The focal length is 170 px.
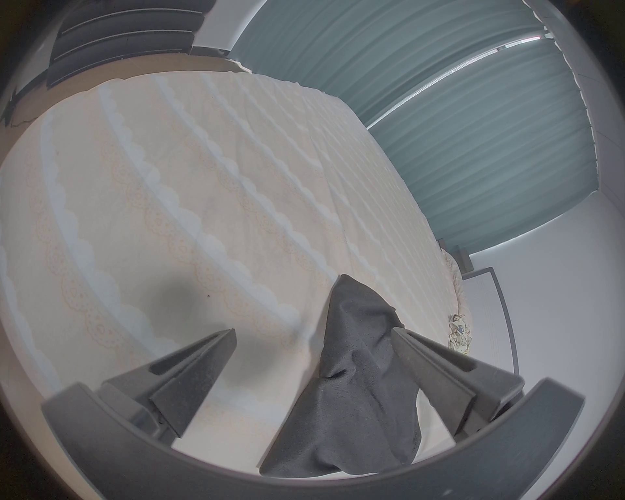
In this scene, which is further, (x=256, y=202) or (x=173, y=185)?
(x=256, y=202)

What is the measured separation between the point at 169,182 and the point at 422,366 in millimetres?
204

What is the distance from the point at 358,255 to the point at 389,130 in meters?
1.45

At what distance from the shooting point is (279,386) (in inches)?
4.44

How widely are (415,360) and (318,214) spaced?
0.20 meters

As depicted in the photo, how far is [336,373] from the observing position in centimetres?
13.5

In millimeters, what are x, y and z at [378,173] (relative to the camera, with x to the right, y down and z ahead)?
(256, -291, 590)

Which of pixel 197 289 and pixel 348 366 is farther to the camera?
pixel 348 366

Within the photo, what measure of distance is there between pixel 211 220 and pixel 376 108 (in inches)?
62.11

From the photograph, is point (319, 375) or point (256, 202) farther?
point (256, 202)

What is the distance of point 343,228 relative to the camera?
0.26 meters

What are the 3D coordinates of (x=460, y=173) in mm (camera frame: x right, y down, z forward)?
(1320, -685, 1117)

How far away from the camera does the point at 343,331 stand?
6.08 inches

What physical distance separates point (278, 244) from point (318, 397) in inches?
5.65

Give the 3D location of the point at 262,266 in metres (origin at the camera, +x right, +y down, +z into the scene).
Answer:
(-0.044, 0.014, 0.146)

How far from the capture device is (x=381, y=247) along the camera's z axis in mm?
344

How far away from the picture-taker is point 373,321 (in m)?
0.20

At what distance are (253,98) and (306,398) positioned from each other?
1.402 ft

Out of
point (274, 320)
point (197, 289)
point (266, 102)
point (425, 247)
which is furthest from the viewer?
point (425, 247)

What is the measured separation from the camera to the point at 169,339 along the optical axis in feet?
0.26

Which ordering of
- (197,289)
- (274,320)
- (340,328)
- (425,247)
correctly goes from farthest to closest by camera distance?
1. (425,247)
2. (340,328)
3. (274,320)
4. (197,289)

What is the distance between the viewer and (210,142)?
147 mm

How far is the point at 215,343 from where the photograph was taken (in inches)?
2.76
